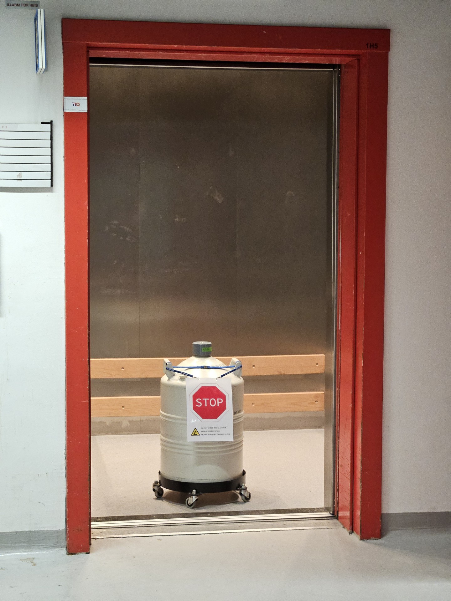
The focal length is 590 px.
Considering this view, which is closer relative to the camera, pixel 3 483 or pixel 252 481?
pixel 3 483

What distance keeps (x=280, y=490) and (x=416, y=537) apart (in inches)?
35.7

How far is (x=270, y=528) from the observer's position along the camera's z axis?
3.03 m

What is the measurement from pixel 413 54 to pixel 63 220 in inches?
72.4

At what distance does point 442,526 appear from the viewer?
300 centimetres

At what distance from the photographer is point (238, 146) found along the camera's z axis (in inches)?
183

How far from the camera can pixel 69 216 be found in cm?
268

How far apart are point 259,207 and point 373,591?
3012 millimetres

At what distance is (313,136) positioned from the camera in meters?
4.78

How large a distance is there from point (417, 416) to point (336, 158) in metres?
1.38

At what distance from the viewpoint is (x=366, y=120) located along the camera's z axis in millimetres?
2826

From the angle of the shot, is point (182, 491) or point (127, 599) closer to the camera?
point (127, 599)

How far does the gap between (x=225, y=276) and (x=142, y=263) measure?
65 cm

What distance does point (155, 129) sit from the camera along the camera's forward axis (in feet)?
14.9

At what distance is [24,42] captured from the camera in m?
2.63

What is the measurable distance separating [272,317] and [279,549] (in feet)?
7.12

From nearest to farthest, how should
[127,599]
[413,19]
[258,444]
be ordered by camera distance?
[127,599] < [413,19] < [258,444]

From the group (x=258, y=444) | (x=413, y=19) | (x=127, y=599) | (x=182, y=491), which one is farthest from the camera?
(x=258, y=444)

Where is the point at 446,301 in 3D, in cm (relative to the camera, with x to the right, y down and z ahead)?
(110, 0, 295)

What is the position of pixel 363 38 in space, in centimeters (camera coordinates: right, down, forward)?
(65, -123, 280)

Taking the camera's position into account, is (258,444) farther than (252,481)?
Yes

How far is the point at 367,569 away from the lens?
2607 mm

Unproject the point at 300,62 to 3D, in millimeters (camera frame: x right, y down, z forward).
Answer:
(374, -1189, 2965)
